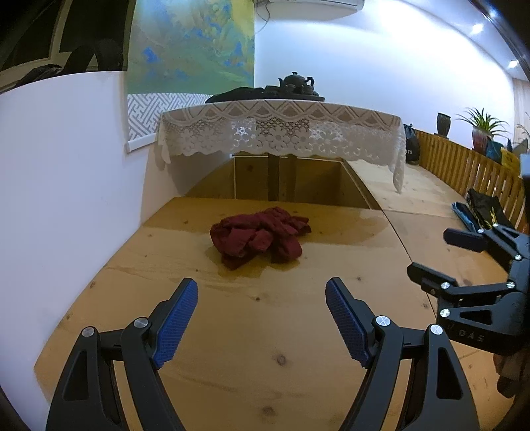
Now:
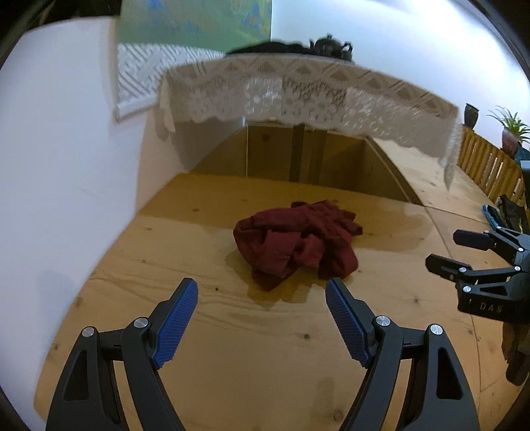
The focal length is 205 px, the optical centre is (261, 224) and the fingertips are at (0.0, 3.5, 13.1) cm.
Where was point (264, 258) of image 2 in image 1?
[228, 245]
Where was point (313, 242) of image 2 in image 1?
[263, 233]
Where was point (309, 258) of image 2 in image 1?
[258, 244]
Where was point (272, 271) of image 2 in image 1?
[233, 253]
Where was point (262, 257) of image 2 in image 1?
[226, 244]
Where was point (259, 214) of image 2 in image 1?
[227, 218]
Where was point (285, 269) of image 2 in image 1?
[242, 251]
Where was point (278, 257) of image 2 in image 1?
[237, 243]
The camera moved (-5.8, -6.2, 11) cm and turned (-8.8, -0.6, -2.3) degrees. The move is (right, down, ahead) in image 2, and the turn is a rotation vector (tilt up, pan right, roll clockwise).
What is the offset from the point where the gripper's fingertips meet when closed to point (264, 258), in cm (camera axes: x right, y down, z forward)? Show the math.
In image 1: (228, 245)
Lens distortion: small
Corrected for the turn = (228, 245) rotated by (8.8, 0.6, 2.3) degrees = (230, 212)
Parallax in y = 212 - 258 = -46 px
Pixels from centre = 212 - 224 = -12 px
Depth = (focal length * move down - pixels from centre * move ahead) / parallax = (205 * (-6.2) - (-12) * 11) / (-46) = (-1271 - (-132)) / (-46) = -1139 / (-46) = 24.8 cm
Right of the camera ≈ 0.5 cm
Down from the camera ≈ 4.2 cm
Offset = (right, down, depth) - fingertips = (0.5, 4.2, 24.8) - (0.0, 3.5, 13.1) = (0.5, 0.7, 11.7) cm
Would closing now pinch that exact spot? no
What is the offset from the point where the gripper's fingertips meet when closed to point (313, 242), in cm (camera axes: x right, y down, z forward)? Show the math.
In image 1: (263, 233)
Lens distortion: small
Corrected for the turn = (263, 233) rotated by (8.8, 0.6, 2.3) degrees = (265, 202)
Parallax in x = 265 - 313 = -48 px
Pixels from centre = 265 - 261 = 4 px
Depth = (focal length * move right - pixels from centre * move ahead) / parallax = (205 * (-5.8) - 4 * 11) / (-48) = (-1189 - 44) / (-48) = -1233 / (-48) = 25.7 cm
Right of the camera ≈ 6.8 cm
Down from the camera ≈ 2.3 cm
Offset = (right, down, depth) - fingertips = (6.8, 2.3, 25.7) - (0.0, 3.5, 13.1) = (6.8, -1.2, 12.6) cm
Would closing now pinch that exact spot? no
